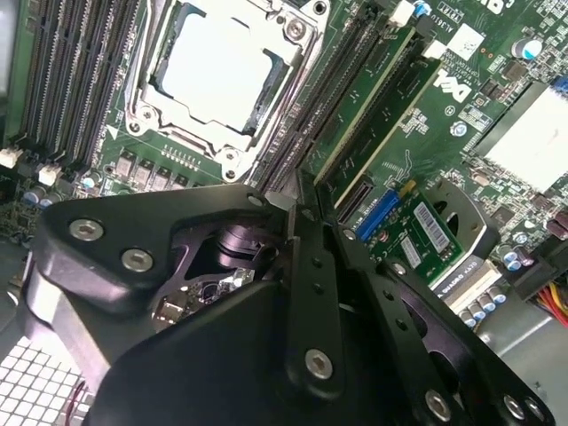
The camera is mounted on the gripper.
Tell me how far into the scene the point at column 217, row 225 sits, measured from the camera. Roughly is fine.
11 centimetres
How far is the point at column 179, row 59 from the point at column 73, row 256? Roughly is fine.
12 centimetres
please estimate depth for the point at column 73, row 256
Roughly is fine.
7 centimetres
Ranking the point at column 467, row 34 and the point at column 104, row 163 by distance from the camera, which comes out farther?
the point at column 104, row 163
Say which is nearer to the lens: the point at column 179, row 59 or the point at column 105, row 209.
the point at column 105, row 209
